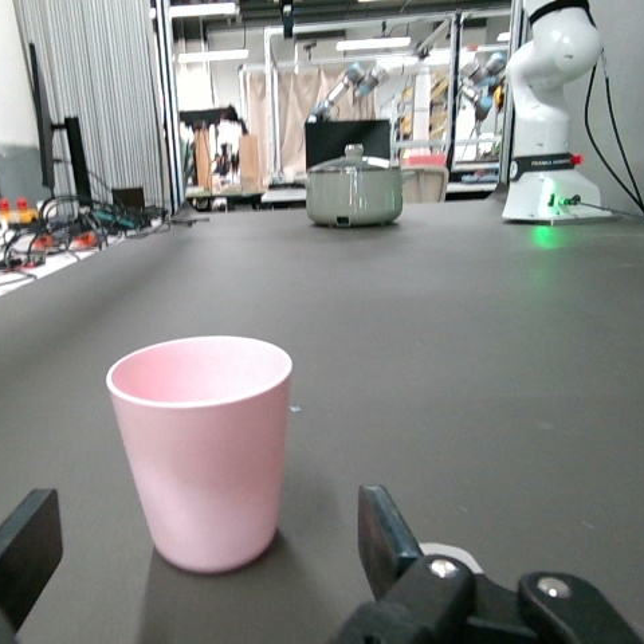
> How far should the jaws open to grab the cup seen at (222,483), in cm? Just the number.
6.4
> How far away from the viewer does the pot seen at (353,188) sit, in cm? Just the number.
124.0
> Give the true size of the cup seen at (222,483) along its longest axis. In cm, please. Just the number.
10.1
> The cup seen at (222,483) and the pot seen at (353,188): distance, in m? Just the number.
1.147
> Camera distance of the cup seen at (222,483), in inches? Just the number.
7.7
